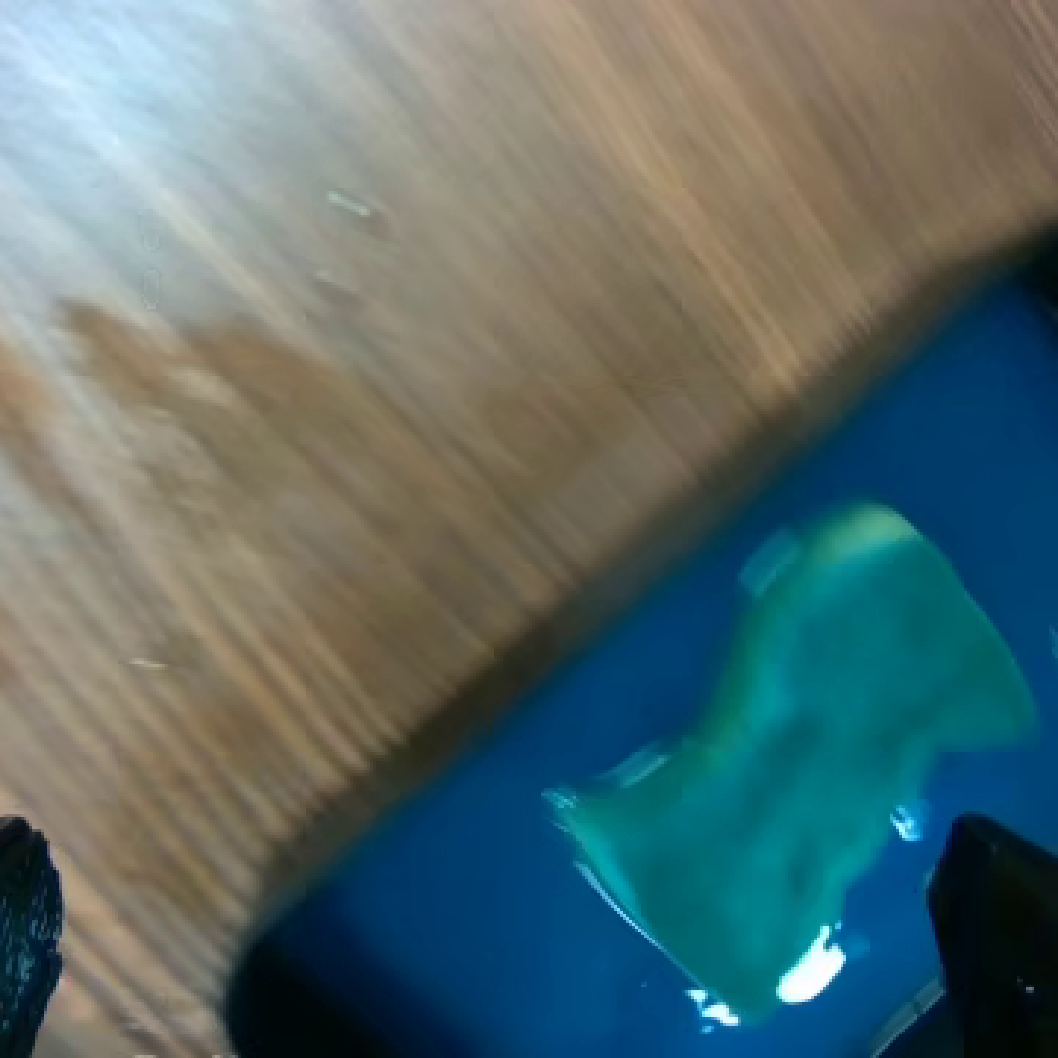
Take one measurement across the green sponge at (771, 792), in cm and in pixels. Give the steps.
True span ≈ 11.3 cm
Edges: (646, 935), (959, 580)
Apparent span = √((959 - 646)² + (935 - 580)²) = 473 px
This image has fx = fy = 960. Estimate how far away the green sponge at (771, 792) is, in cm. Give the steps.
Depth = focal length × true span / apparent span = 960 × 11.3 / 473 = 22.9 cm
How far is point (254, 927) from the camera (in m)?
0.235
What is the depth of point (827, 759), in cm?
23.0
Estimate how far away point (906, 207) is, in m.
0.239
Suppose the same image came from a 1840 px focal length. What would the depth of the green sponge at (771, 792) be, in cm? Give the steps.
Depth = focal length × true span / apparent span = 1840 × 11.3 / 473 = 44.0 cm
